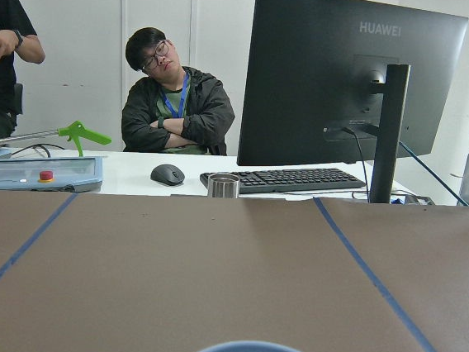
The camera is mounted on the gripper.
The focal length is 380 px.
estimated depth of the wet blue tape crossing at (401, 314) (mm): 366
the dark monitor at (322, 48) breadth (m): 0.312
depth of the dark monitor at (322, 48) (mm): 691
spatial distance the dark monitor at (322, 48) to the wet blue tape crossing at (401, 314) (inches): 18.9
